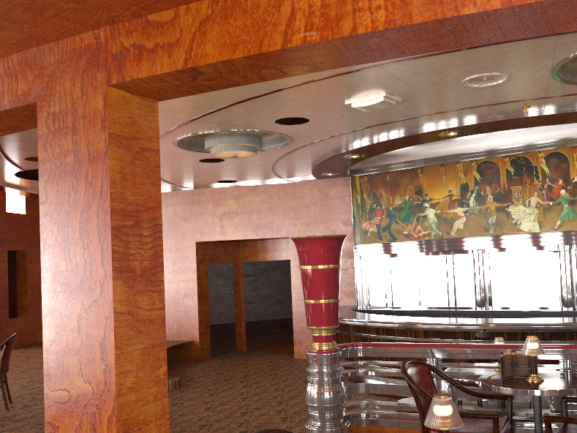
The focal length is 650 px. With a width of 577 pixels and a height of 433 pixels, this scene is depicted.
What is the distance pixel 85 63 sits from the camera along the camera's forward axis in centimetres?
223

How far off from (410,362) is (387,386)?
0.50m

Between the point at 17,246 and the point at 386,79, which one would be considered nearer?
the point at 386,79

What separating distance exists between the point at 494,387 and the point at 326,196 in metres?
9.31

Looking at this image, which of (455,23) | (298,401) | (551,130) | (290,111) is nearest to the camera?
(455,23)

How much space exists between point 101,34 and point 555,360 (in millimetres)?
6495

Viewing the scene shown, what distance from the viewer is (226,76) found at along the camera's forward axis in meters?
2.14

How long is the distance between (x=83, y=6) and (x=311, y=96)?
4.96 metres

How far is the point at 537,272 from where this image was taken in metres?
10.7

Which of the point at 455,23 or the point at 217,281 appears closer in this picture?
the point at 455,23

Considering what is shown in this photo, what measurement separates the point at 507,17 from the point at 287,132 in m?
6.95

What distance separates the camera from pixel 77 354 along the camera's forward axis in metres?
2.19

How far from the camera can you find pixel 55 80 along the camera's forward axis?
7.55 ft

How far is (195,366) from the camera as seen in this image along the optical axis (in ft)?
40.7

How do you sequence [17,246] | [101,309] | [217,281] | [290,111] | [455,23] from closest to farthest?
[455,23] < [101,309] < [290,111] < [17,246] < [217,281]

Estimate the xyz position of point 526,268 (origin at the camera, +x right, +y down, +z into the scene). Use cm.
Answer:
(398, 86, 1078)

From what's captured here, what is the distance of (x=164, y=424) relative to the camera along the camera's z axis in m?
2.30

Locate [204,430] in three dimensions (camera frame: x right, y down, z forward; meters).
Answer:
(-0.97, 2.46, 7.37)

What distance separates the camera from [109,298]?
7.00ft

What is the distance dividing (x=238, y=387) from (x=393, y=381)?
2.52 metres

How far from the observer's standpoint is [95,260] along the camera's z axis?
2171 mm

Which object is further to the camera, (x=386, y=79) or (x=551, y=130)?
(x=551, y=130)

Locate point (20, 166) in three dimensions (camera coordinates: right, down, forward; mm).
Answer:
(-4245, -790, 10313)
